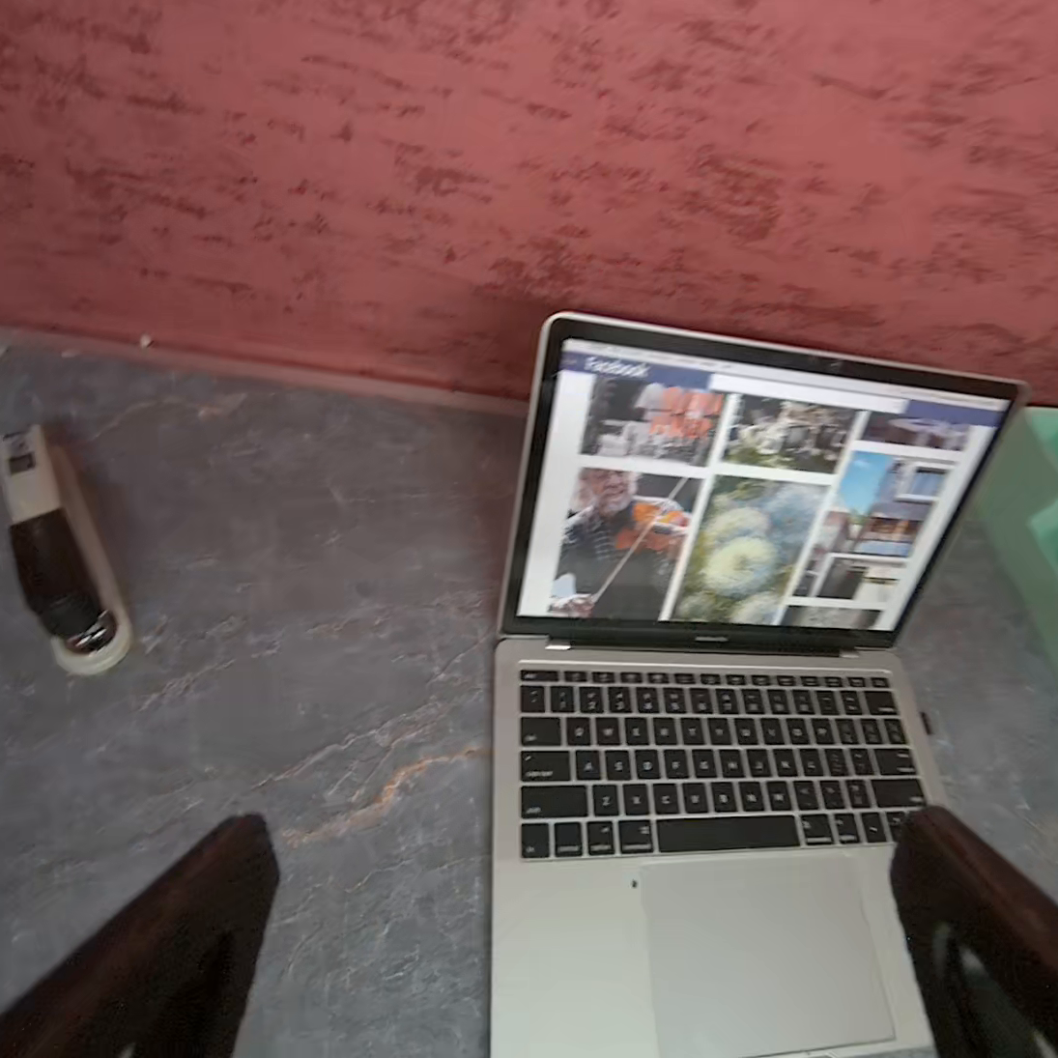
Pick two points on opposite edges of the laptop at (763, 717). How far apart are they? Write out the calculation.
Actual span ≈ 30.7 cm
Edge pixels: (495, 679), (927, 741)
Apparent span = √((927 - 495)² + (741 - 679)²) = 436 px
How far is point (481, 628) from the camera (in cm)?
43.6
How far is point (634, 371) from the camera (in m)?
0.351
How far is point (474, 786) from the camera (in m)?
0.382
